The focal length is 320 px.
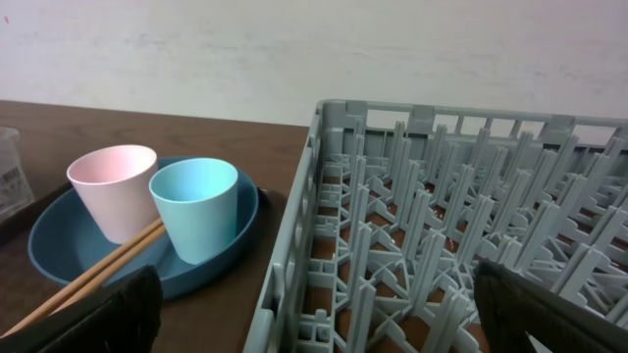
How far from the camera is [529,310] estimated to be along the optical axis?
69 mm

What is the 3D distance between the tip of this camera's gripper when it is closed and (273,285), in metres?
0.099

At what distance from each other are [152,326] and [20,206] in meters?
0.384

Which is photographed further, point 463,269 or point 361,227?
point 463,269

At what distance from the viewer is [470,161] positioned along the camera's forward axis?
437 millimetres

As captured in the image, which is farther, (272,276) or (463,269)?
(463,269)

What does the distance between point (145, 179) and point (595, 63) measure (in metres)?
0.648

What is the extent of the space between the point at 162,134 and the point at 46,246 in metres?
0.322

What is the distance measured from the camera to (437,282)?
282mm

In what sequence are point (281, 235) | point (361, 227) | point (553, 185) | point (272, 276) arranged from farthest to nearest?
1. point (553, 185)
2. point (361, 227)
3. point (281, 235)
4. point (272, 276)

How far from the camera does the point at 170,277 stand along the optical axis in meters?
0.244

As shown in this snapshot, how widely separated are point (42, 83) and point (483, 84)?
2.825 ft

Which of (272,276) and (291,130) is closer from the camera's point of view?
(272,276)

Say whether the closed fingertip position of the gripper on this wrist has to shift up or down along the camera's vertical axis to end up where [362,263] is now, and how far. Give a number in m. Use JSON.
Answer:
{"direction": "down", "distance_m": 0.035}

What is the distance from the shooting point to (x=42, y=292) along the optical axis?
0.278 meters

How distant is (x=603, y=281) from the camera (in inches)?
11.51

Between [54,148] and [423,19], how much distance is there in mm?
628

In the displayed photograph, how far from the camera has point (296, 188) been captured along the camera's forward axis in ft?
0.850

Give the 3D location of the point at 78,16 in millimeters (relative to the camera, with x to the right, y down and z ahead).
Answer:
(-425, -290, 575)

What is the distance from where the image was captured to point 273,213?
387mm

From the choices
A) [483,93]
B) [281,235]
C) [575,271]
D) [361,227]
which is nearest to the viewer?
[281,235]

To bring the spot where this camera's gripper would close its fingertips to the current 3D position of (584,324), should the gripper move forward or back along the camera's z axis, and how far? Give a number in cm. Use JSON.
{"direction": "back", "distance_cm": 3.4}

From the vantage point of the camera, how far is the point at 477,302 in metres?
0.088

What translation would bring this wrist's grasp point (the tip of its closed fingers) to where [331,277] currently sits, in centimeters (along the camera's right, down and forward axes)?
(1.8, 5.7, 19.3)

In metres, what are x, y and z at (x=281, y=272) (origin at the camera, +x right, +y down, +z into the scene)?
(-0.018, 0.058, 0.191)

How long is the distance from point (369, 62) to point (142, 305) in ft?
1.735

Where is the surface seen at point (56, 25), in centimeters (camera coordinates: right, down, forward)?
(-47.7, -28.0, 59.1)
